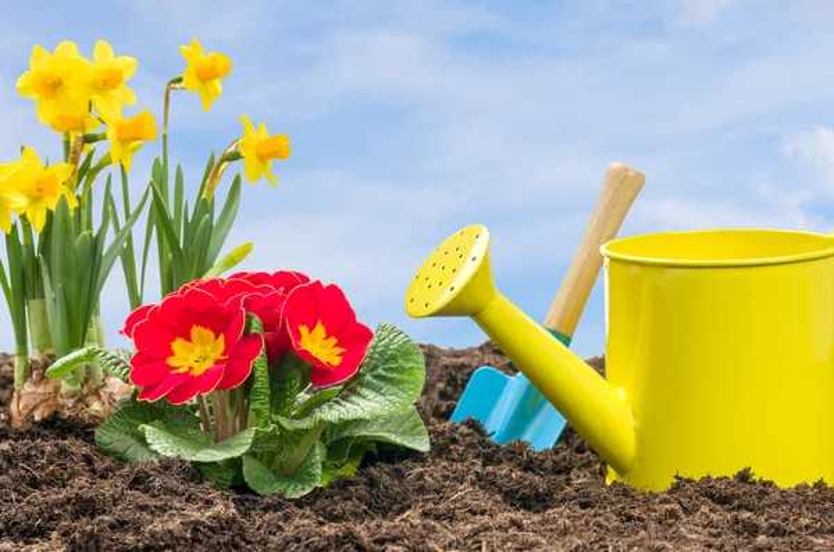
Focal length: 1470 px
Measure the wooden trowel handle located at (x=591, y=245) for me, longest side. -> Approximately 3 inches.
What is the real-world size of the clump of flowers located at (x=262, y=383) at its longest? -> Approximately 6 inches.
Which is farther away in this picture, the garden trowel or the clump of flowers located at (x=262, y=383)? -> The garden trowel.
